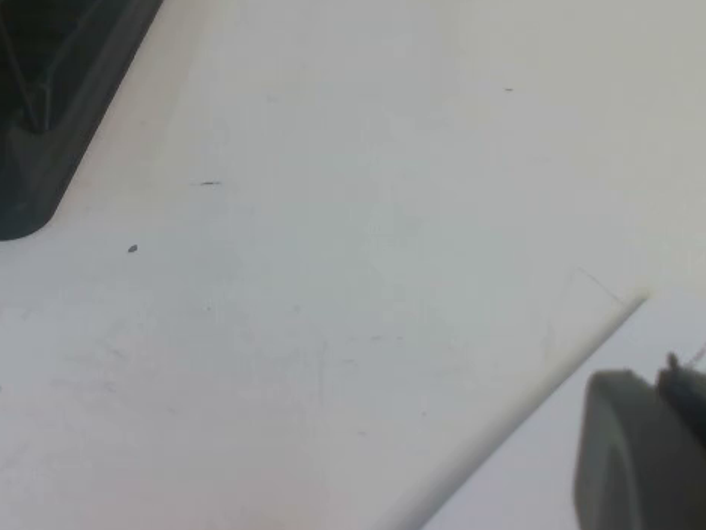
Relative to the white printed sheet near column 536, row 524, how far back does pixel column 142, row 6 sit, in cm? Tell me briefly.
By about 20.5 centimetres.
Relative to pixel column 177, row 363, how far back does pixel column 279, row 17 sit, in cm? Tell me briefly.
By about 17.5 centimetres.
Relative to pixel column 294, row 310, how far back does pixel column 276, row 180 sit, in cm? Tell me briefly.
By about 5.6 centimetres.
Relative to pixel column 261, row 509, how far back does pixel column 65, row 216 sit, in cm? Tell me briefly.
By about 9.8 centimetres.
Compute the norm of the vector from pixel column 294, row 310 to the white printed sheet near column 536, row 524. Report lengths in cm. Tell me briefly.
Best guess: 10.8 centimetres.
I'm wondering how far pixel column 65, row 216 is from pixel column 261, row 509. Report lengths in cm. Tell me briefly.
Just about 15.5 centimetres.
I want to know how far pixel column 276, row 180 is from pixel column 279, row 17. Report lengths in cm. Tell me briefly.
Somewhere around 13.8 centimetres.
